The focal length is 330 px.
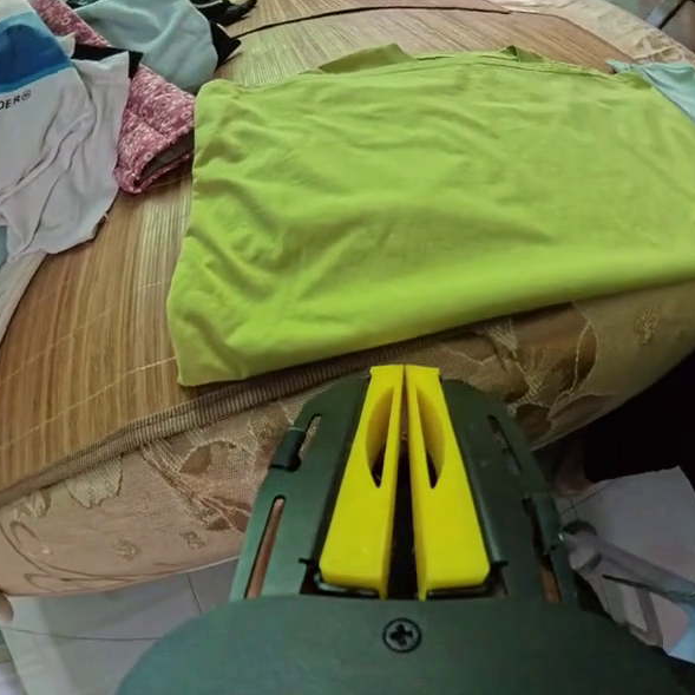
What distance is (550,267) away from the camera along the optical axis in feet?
0.661

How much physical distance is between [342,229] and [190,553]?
31.0cm

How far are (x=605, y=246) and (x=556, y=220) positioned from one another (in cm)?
4.7

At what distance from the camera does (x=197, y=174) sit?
11.76 inches

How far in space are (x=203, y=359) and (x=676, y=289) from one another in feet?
1.323

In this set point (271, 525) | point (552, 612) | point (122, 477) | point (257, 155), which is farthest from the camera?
point (257, 155)

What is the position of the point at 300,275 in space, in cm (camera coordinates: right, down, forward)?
(-3.4, -5.1, 23.6)

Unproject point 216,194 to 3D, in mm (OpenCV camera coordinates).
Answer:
(-125, -142, 285)

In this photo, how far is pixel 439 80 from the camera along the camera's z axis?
13.02 inches

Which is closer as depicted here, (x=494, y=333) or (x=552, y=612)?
(x=552, y=612)

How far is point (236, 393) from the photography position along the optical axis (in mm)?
217

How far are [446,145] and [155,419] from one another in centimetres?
33.2

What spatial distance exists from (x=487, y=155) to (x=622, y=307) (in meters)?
0.181

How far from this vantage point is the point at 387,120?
293mm

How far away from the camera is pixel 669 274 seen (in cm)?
19.8

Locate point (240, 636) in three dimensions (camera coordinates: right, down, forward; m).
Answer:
(-0.021, 0.049, 0.043)

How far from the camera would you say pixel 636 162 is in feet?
0.852

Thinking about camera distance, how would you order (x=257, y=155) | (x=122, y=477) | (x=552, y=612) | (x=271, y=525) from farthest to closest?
1. (x=257, y=155)
2. (x=122, y=477)
3. (x=271, y=525)
4. (x=552, y=612)

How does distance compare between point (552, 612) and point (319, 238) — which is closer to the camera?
point (552, 612)

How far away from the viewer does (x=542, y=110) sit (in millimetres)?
294

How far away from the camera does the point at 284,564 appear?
0.060 meters

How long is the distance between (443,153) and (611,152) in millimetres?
212

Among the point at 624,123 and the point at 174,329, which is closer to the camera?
the point at 174,329
